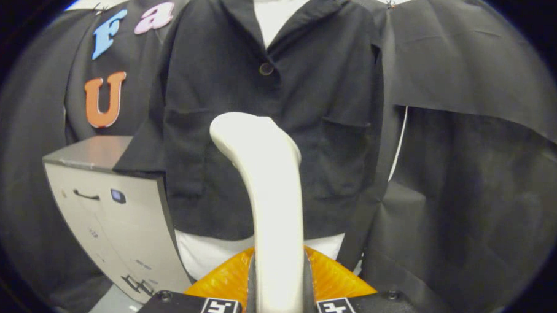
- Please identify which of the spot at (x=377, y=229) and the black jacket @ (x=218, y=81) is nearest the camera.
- The black jacket @ (x=218, y=81), by the look of it.
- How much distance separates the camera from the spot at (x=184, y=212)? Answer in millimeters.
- It's roughly 295 mm from the lens.
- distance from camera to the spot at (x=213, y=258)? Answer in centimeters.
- Estimated at 31.5 cm.
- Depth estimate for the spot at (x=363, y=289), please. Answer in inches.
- Depth: 2.8 in.
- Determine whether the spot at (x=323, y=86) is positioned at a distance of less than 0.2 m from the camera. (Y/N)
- N
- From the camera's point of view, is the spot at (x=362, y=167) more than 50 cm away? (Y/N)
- N
